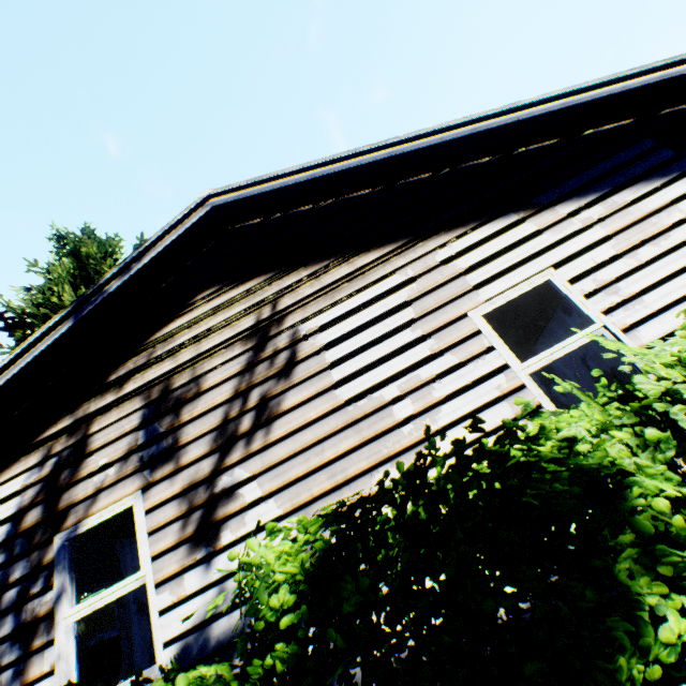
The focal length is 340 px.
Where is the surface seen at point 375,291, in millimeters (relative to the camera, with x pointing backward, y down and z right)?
(-4098, -621, 391)

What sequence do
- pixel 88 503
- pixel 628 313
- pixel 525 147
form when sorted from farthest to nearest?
pixel 525 147 → pixel 88 503 → pixel 628 313

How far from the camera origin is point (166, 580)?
3.22 metres

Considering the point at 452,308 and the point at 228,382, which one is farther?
the point at 228,382

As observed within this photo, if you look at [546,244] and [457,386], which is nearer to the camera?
[457,386]

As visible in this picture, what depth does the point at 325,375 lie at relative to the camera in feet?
12.4

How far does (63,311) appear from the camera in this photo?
4.30 m

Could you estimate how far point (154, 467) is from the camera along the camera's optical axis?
3752 mm

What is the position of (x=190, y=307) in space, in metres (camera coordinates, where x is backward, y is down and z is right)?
(-4.67, -0.49, -2.08)

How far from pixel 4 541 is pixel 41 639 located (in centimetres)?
119

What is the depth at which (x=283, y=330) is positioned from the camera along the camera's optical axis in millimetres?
4152

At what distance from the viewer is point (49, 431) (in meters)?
4.30

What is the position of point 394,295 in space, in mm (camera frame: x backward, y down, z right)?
(-4012, -558, 608)

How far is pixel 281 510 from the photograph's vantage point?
10.7 ft

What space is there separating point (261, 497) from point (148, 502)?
127cm

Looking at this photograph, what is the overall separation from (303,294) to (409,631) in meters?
3.52

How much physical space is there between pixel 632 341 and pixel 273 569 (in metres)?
3.60

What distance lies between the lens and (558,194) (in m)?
4.10

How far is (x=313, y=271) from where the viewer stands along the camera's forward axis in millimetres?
4445

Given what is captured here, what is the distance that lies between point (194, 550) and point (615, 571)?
3.36 m

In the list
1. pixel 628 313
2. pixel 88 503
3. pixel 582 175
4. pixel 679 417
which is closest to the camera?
pixel 679 417

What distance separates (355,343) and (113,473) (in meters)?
3.08
